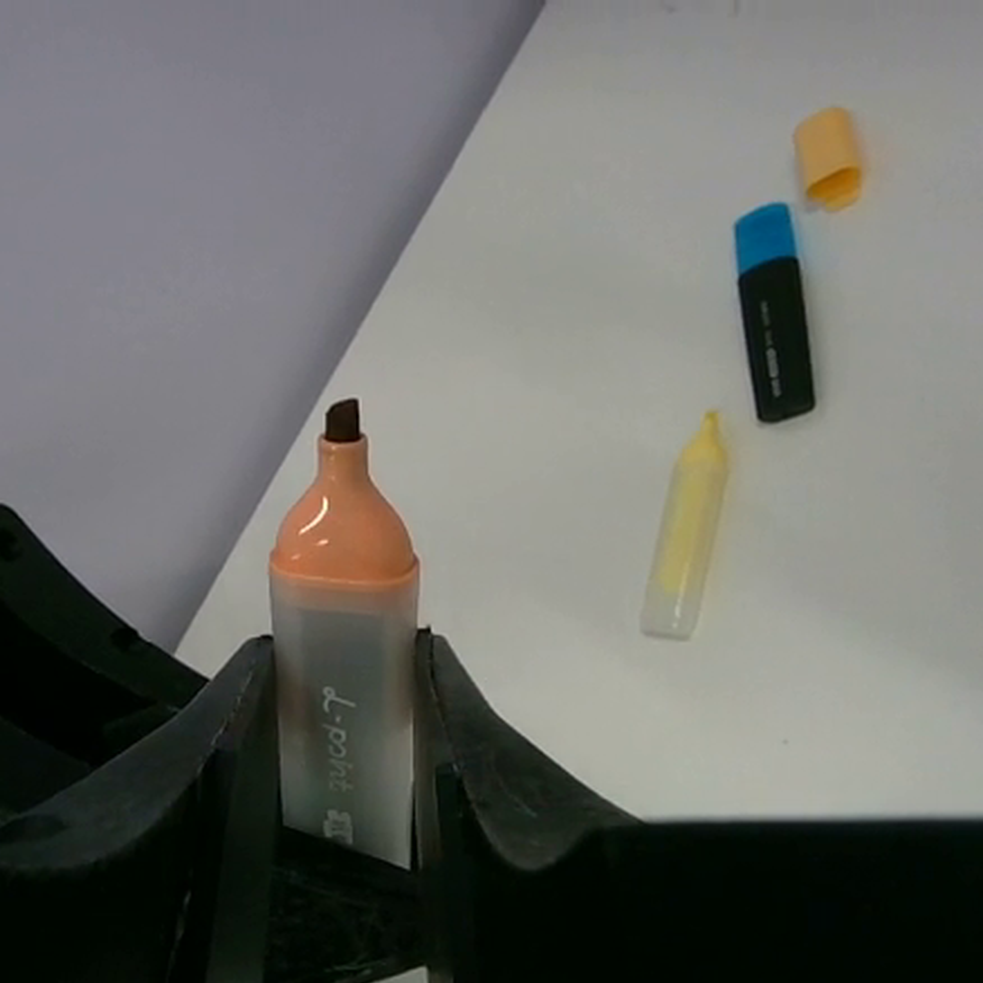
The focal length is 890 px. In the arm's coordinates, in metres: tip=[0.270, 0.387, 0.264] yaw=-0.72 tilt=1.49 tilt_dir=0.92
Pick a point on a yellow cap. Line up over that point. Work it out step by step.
Yellow cap: at (829, 151)
Where the gripper would land: (350, 659)
Error right in the picture ≈ 0.082 m
Error up in the picture ≈ 0.287 m
Picture right, in the arm's axes = (cos(yaw), sin(yaw)) = (cos(-0.72), sin(-0.72)) = (0.752, -0.659)
Picture up, in the arm's axes = (-sin(yaw), cos(yaw)) = (0.659, 0.752)
Move = error right × picture right + error up × picture up = 0.082 × (0.752, -0.659) + 0.287 × (0.659, 0.752) = (0.251, 0.162) m
Target = tip + move = (0.270, 0.387) + (0.251, 0.162) = (0.521, 0.549) m
Distance to move = √(0.251² + 0.162²) = 0.299 m
Lined up before moving (within 0.02 m)? 0.299 ≥ 0.02, so no
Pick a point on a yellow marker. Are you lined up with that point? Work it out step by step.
Yellow marker: at (699, 481)
Where the gripper would land: (350, 659)
Error right in the picture ≈ -0.016 m (measured in the arm's xy plane; from this camera angle, the point appears right of the landing spot)
Error up in the picture ≈ 0.167 m
Picture right, in the arm's axes = (cos(yaw), sin(yaw)) = (cos(-0.72), sin(-0.72)) = (0.752, -0.659)
Picture up, in the arm's axes = (-sin(yaw), cos(yaw)) = (0.659, 0.752)
Move = error right × picture right + error up × picture up = -0.016 × (0.752, -0.659) + 0.167 × (0.659, 0.752) = (0.098, 0.136) m
Target = tip + move = (0.270, 0.387) + (0.098, 0.136) = (0.368, 0.523) m
Distance to move = √(0.098² + 0.136²) = 0.168 m
Lined up (within 0.02 m)? 0.168 ≥ 0.02, so no
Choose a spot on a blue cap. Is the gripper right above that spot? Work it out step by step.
Blue cap: at (764, 234)
Where the gripper would land: (350, 659)
Error right in the picture ≈ 0.045 m
Error up in the picture ≈ 0.267 m
Picture right, in the arm's axes = (cos(yaw), sin(yaw)) = (cos(-0.72), sin(-0.72)) = (0.752, -0.659)
Picture up, in the arm's axes = (-sin(yaw), cos(yaw)) = (0.659, 0.752)
Move = error right × picture right + error up × picture up = 0.045 × (0.752, -0.659) + 0.267 × (0.659, 0.752) = (0.210, 0.171) m
Target = tip + move = (0.270, 0.387) + (0.210, 0.171) = (0.480, 0.558) m
Distance to move = √(0.210² + 0.171²) = 0.271 m
Lined up (within 0.02 m)? 0.271 ≥ 0.02, so no
